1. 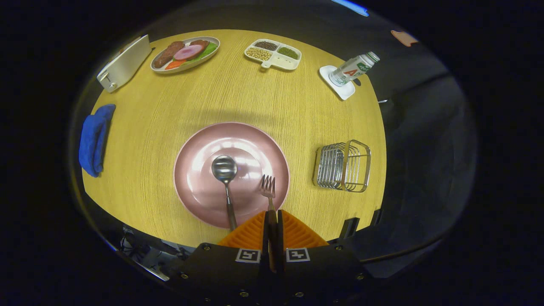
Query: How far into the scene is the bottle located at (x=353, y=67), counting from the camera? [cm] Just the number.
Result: 26.2
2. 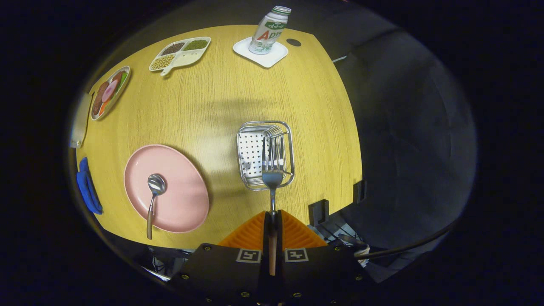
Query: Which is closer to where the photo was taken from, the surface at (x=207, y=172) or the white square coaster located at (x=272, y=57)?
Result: surface at (x=207, y=172)
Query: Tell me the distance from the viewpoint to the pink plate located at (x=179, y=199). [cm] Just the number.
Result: 21.7
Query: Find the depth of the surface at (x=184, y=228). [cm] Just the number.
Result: 20.7
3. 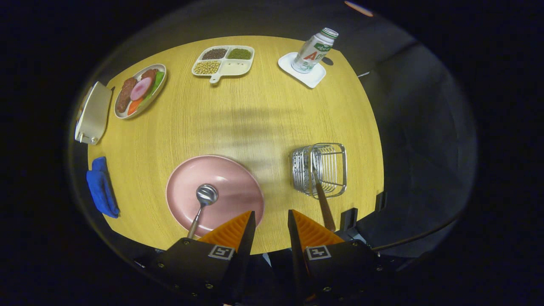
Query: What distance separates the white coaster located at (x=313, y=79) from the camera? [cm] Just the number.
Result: 34.6
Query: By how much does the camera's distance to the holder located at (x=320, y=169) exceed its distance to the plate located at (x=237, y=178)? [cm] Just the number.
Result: 5.8
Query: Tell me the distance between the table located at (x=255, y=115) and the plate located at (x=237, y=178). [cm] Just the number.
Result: 16.2
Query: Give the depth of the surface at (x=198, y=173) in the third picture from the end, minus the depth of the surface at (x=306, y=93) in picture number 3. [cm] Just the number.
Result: -12.3
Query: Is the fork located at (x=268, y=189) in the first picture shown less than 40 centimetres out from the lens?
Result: Yes
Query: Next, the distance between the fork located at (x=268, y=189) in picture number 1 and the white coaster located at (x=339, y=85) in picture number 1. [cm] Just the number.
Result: 42.7
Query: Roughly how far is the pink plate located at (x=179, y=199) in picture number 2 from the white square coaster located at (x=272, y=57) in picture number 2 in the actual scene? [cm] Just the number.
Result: 47.2
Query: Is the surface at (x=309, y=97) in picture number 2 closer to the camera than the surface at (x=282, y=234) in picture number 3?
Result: No
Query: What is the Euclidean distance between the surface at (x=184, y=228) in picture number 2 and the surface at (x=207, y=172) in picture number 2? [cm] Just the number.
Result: 16.4
